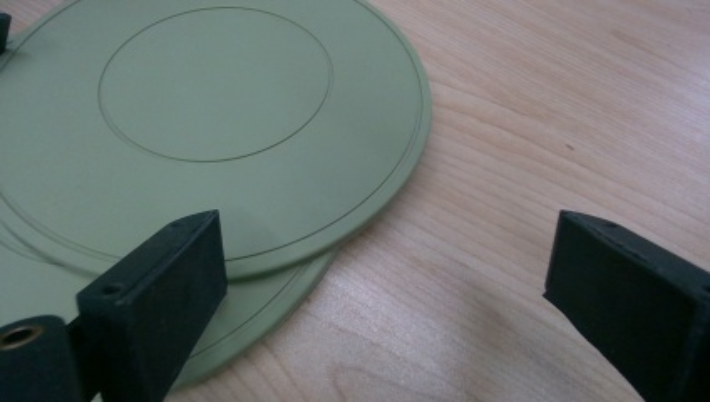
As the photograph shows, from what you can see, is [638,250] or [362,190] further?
[362,190]

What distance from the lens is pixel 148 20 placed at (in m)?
0.148

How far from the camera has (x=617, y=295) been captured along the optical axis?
0.224 ft

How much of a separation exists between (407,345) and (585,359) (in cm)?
5.4

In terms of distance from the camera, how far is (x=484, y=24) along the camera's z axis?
191mm

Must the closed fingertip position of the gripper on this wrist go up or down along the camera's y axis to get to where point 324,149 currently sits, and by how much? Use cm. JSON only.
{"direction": "up", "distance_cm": 2.4}

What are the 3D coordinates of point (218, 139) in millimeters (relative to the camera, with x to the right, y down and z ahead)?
(-46, -21, 123)

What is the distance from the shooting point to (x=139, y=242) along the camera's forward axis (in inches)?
3.58

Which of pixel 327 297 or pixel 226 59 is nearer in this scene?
pixel 327 297

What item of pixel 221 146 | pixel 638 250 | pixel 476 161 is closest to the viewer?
pixel 638 250

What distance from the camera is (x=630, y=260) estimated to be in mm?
65

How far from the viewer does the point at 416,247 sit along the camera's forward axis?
0.124 m

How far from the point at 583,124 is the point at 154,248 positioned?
0.561ft

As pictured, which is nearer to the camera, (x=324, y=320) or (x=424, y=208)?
(x=324, y=320)

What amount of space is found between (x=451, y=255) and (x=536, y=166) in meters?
0.056

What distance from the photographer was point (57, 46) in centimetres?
13.7

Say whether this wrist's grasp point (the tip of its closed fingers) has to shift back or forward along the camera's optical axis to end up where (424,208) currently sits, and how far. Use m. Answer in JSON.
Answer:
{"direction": "forward", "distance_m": 0.019}

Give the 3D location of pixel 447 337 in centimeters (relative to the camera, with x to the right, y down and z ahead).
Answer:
(2.8, 4.1, 11.0)

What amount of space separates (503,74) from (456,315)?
11.9 cm

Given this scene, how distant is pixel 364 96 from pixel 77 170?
0.324 ft

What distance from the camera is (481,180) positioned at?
0.460 feet

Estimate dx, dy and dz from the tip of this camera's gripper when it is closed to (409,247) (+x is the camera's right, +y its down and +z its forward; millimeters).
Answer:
(10, 9, 11)

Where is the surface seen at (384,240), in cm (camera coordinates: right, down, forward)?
(1.0, 1.4, 12.4)

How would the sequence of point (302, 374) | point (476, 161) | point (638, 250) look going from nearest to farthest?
point (638, 250) → point (302, 374) → point (476, 161)

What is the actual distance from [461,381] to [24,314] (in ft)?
0.364

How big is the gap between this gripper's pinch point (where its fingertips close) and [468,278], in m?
0.035

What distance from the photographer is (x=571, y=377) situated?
0.349 feet
